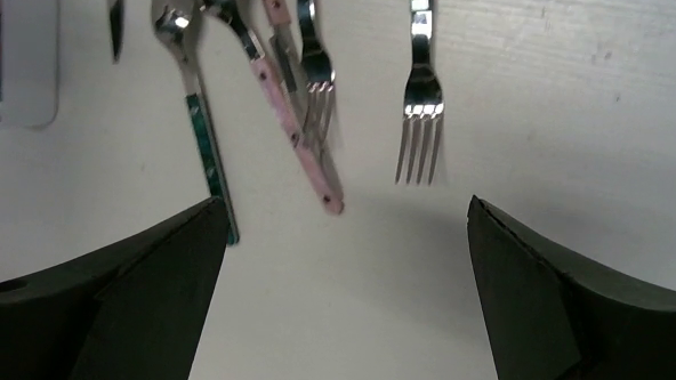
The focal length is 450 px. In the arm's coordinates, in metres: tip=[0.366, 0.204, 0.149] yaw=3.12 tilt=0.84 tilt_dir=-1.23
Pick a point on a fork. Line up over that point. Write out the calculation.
Fork: pixel (419, 134)
Where the gripper would land: (436, 161)
Gap right in the image ≈ -0.011 m
Gap up in the image ≈ 0.017 m
Image right, in the arm's axes = (cos(yaw), sin(yaw)) = (cos(3.12), sin(3.12)) = (-1.000, 0.022)
Image up, in the arm's axes = (-sin(yaw), cos(yaw)) = (-0.022, -1.000)
Move = gap right · image right + gap up · image up = -0.011 · (-1.000, 0.022) + 0.017 · (-0.022, -1.000) = (0.011, -0.017) m
Goal = tip + move = (0.366, 0.204) + (0.011, -0.017) = (0.377, 0.187) m
Length of the move = √(0.011² + (-0.017)²) = 0.02025 m
Lined up before the move (within 0.02 m)? 0.02025 ≥ 0.02, so no
